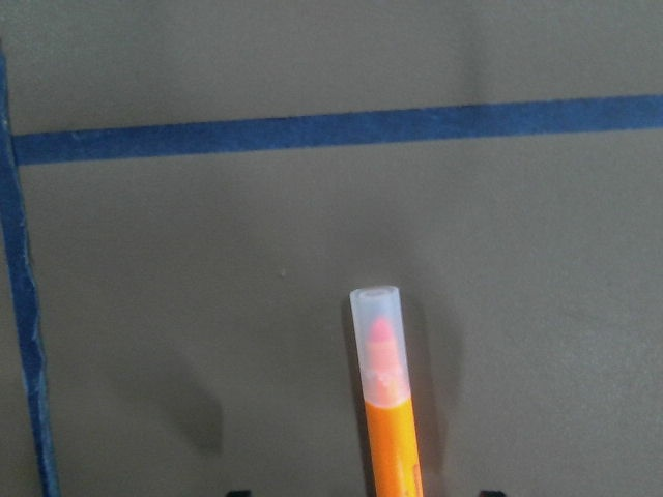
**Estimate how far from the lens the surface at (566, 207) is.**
15.3 centimetres

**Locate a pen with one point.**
(390, 426)

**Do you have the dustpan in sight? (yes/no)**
no

